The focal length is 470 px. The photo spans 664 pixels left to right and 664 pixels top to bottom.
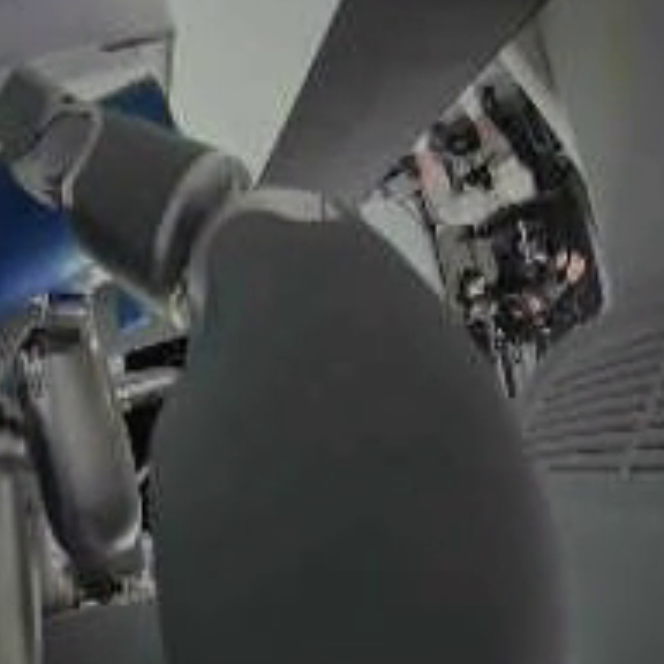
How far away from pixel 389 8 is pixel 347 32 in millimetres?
18

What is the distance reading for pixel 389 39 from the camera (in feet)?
0.620

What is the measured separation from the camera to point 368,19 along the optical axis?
0.169 m

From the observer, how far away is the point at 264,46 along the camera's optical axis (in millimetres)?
155

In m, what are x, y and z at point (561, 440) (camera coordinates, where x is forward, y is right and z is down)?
(0.224, 0.115, 0.041)

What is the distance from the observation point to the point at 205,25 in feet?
0.428

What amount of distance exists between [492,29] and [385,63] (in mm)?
61

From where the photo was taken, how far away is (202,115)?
176mm

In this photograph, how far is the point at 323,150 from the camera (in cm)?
26.8

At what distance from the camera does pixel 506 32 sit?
22.4cm

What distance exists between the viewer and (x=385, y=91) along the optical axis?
0.232 meters

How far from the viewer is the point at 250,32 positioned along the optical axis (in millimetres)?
144

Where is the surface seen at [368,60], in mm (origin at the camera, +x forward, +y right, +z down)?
(199, 21, -95)

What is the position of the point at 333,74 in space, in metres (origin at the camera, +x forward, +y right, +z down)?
(0.196, 0.005, -0.089)
